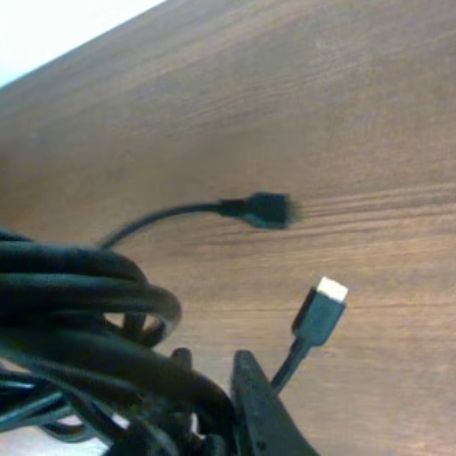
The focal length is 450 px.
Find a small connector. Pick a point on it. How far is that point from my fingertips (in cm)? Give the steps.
Where the fingertips would meet: at (217, 372), depth ≈ 9.5 cm
Small connector: at (266, 210), depth ≈ 46.3 cm
Forward = object depth − fingertip depth = 46.3 − 9.5 = 36.8 cm
Right of the fingertips ≈ 5.0 cm
Down from the fingertips ≈ -3.3 cm
Total distance = √(forward² + right² + down²) = √(36.8² + 5.0² + (-3.3)²) = 37.3 cm
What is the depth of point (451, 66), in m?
0.40
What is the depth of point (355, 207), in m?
0.41
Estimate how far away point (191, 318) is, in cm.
47.1
